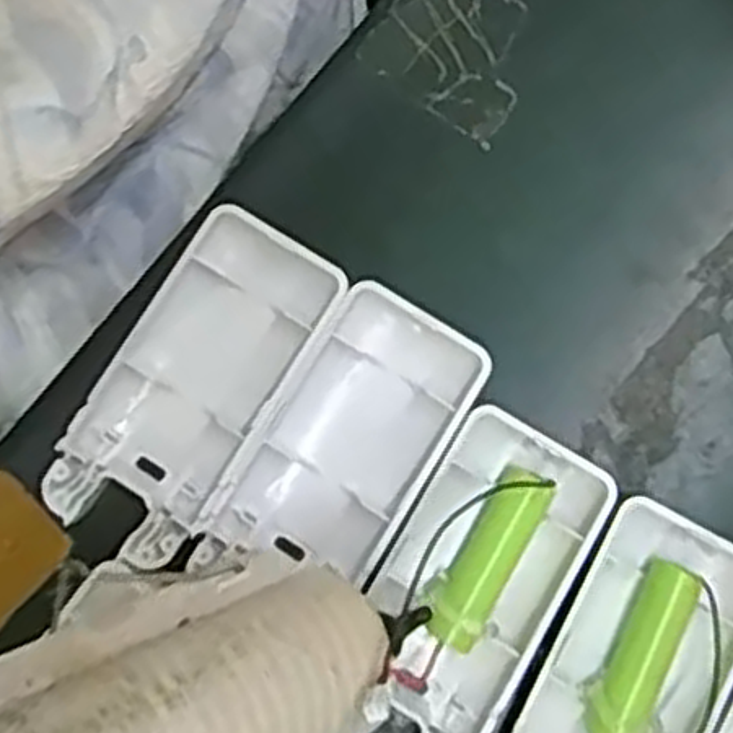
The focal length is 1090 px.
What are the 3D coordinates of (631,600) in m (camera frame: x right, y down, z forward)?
(0.074, 0.063, 0.309)

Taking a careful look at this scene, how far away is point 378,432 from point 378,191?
70mm

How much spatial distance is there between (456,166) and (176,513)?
0.127 meters

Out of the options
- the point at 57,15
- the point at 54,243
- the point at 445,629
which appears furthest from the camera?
the point at 54,243

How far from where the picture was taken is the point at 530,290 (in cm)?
31.6

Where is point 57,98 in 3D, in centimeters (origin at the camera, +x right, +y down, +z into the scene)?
(-7.2, -6.3, 25.4)

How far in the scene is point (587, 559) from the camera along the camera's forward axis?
299mm

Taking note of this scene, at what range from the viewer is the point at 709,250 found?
1.030 feet

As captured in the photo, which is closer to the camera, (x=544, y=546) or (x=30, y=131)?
(x=30, y=131)

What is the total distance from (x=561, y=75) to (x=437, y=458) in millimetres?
120

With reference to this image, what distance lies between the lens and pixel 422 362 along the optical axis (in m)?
0.317

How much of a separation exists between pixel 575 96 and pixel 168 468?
0.528ft

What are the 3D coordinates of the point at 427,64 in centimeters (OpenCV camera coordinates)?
(1.9, -9.2, 32.1)

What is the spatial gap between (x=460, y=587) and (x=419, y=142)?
0.416 ft

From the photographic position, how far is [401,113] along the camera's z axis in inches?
12.64

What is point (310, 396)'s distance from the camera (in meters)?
0.311

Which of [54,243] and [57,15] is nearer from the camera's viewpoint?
[57,15]

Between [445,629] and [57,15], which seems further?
[445,629]

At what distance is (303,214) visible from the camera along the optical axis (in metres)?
0.313

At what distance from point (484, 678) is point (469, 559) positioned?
0.032m

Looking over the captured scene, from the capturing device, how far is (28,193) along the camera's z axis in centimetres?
25.3

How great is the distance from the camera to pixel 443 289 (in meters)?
0.315

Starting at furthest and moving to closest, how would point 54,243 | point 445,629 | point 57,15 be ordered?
1. point 54,243
2. point 445,629
3. point 57,15
